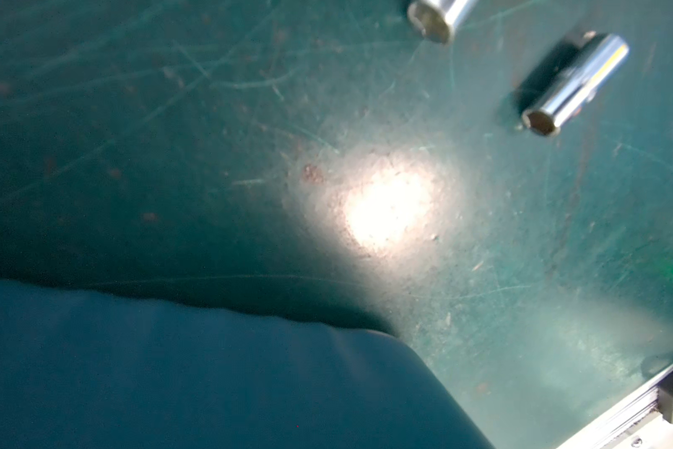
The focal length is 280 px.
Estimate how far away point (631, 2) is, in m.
0.080
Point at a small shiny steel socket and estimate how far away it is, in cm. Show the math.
Location: (578, 82)
Edge pixels: (561, 71), (591, 99)
Size in pixels = sqrt((591 - 561)**2 + (99 - 71)**2) = 41 px
Physical size ~ 1.2 cm
Distance from the camera = focal length * physical size / size in pixels = 280 * 1.2 / 41 = 8.2 cm
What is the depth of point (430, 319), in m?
0.117
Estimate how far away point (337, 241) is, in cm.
8.9
